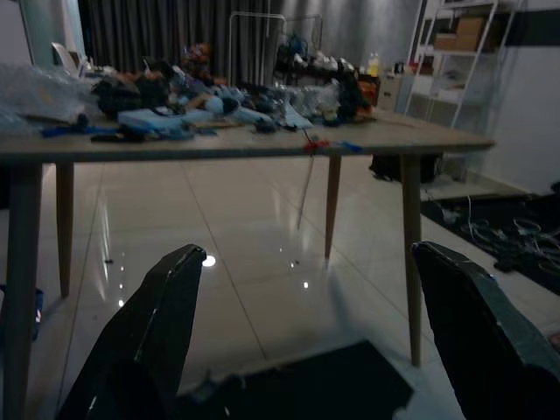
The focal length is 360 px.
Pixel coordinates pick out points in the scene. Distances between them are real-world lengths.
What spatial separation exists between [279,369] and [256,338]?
13.9 cm

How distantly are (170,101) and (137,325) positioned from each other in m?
0.864

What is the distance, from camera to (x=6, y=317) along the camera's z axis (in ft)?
2.177

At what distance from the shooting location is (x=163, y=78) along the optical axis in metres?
0.846

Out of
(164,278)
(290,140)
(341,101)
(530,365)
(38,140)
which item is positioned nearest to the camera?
(530,365)

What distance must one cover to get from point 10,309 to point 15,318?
2.2 cm

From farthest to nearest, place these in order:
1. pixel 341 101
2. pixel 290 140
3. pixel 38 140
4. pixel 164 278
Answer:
pixel 341 101 → pixel 290 140 → pixel 38 140 → pixel 164 278

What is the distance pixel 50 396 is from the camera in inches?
34.73

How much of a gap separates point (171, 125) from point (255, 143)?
6.69 inches

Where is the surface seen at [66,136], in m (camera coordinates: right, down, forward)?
(-0.385, -0.133, 0.624)

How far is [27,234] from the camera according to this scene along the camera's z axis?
0.639 metres

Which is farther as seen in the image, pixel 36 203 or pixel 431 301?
pixel 36 203

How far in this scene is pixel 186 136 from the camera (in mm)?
687

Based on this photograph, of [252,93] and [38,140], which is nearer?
[38,140]

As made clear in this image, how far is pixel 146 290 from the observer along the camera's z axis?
3.18 inches

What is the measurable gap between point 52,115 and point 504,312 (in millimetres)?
761

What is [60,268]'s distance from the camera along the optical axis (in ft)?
3.908

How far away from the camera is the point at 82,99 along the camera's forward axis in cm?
72.6

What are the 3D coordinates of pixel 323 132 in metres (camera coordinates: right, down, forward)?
(0.094, -0.179, 0.812)

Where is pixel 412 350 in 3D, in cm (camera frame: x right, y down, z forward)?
(39.1, 42.0, 105.5)

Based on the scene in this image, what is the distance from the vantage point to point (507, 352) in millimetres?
66

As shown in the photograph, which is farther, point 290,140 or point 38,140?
point 290,140

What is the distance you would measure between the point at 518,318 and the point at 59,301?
1425mm
